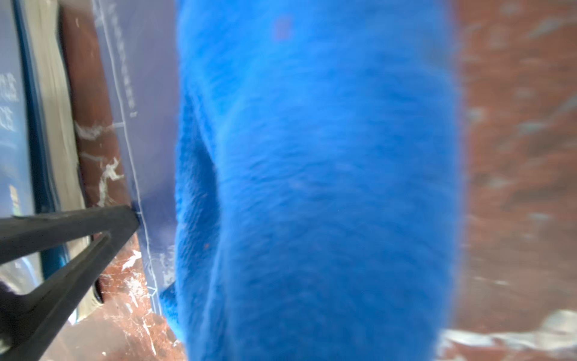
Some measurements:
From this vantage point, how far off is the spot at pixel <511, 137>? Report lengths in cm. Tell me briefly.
In this image, the depth of the spot at pixel <511, 137> is roughly 7.0 centimeters.

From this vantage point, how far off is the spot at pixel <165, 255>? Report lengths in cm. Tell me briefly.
In this image, the depth of the spot at pixel <165, 255> is roughly 13.5 centimeters.

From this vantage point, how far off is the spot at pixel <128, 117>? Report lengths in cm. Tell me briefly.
In this image, the depth of the spot at pixel <128, 117> is roughly 12.5 centimeters.

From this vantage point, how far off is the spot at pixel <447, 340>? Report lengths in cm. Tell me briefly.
In this image, the depth of the spot at pixel <447, 340> is roughly 8.9 centimeters.

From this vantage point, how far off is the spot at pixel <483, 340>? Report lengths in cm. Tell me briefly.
In this image, the depth of the spot at pixel <483, 340> is roughly 8.4 centimeters.

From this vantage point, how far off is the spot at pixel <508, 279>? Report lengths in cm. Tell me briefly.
In this image, the depth of the spot at pixel <508, 279> is roughly 7.8 centimeters.

